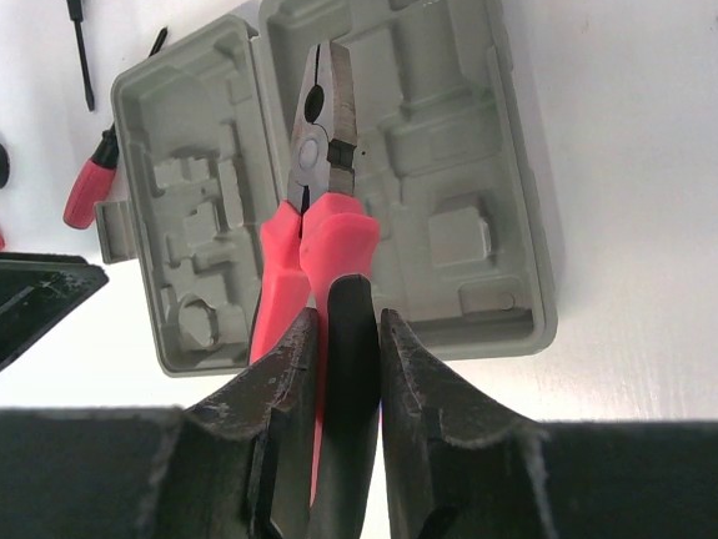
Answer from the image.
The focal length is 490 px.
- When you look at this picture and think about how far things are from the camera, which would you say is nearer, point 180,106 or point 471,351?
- Point 471,351 is nearer.
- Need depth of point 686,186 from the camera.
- The camera is 0.195 m from point 686,186.
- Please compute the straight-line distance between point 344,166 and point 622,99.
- ~0.130 m
